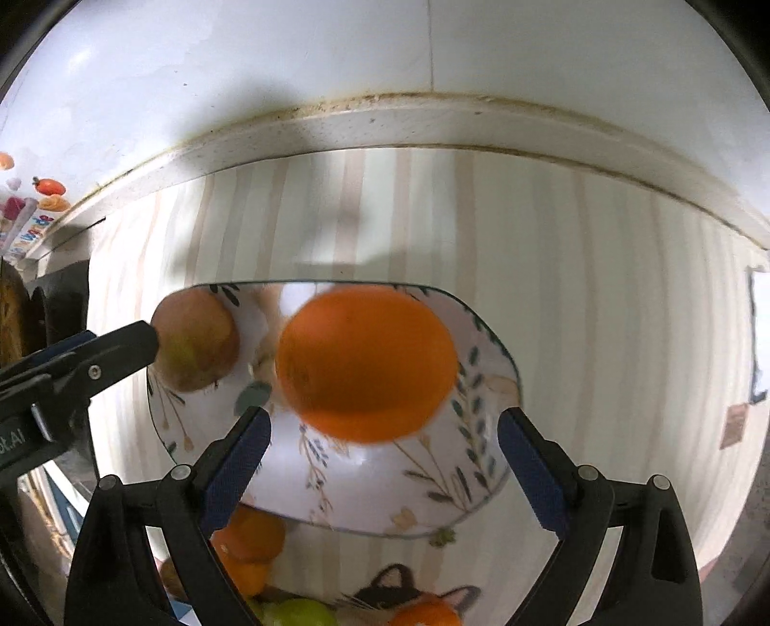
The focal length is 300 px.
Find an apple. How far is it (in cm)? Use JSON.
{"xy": [198, 347], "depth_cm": 14.6}
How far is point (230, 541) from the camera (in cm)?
14.4
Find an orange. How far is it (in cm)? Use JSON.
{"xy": [366, 361], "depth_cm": 11.0}
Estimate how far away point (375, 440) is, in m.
0.130
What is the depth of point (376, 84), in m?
0.143
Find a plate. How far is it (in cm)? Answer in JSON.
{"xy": [366, 491], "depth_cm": 17.6}
